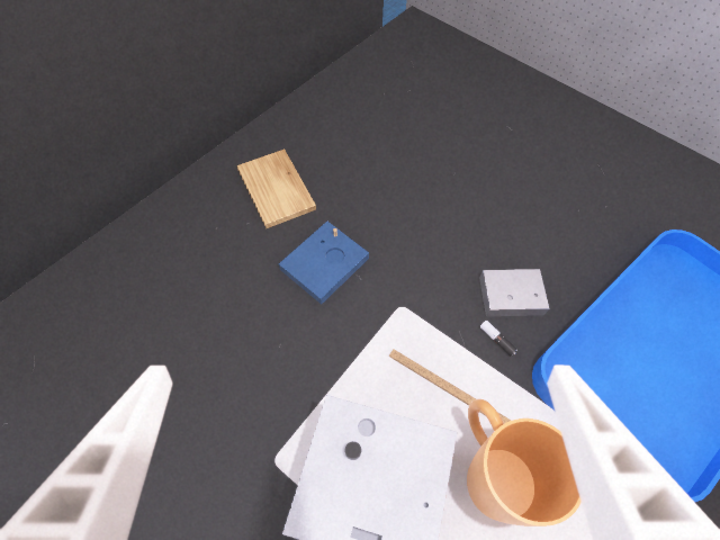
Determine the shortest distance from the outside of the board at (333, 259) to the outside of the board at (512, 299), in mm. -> 130
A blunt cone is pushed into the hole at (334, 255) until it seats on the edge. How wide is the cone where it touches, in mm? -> 22
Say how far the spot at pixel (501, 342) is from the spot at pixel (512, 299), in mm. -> 49
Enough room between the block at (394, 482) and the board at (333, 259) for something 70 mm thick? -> yes
